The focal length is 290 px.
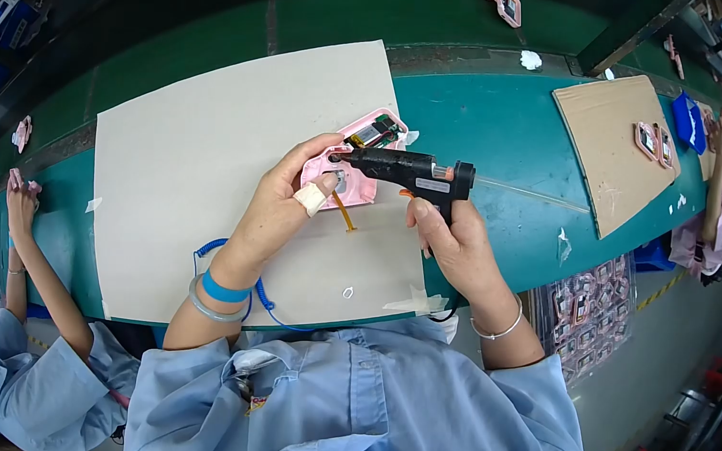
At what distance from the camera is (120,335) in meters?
0.444

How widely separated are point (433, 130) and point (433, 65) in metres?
0.099

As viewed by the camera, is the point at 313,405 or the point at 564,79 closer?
the point at 313,405

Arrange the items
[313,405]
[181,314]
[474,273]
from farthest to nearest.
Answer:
[181,314]
[474,273]
[313,405]

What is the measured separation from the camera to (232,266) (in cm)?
25.5

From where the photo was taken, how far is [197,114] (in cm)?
33.7

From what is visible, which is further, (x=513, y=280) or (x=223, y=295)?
(x=513, y=280)

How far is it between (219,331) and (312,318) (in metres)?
0.111

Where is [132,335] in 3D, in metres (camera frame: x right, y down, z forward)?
(-0.471, 0.249, 0.446)

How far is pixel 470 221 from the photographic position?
0.242m

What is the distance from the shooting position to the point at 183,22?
1.176 ft

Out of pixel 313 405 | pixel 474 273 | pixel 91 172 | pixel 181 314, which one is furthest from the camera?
pixel 91 172

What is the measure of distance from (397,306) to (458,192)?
6.70 inches

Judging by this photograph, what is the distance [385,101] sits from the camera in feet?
1.136

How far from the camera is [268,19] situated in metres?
0.360

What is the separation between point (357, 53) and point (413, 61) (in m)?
0.077

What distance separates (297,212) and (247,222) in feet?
0.153

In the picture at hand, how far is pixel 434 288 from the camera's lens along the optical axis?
345 millimetres

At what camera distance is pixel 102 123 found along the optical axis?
33.0cm

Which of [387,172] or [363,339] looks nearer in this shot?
[387,172]

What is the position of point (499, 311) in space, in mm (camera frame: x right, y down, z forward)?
(140, 89, 264)

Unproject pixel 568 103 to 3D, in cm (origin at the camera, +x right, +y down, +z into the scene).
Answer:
(32.7, -17.8, 34.2)

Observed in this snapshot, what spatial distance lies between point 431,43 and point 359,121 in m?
0.178
